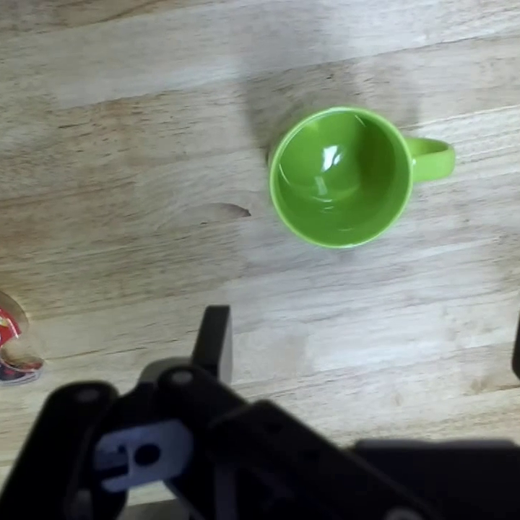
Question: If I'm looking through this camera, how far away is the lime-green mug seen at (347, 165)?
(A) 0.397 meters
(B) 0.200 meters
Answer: A

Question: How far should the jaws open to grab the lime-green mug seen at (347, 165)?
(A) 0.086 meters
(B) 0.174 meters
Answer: A

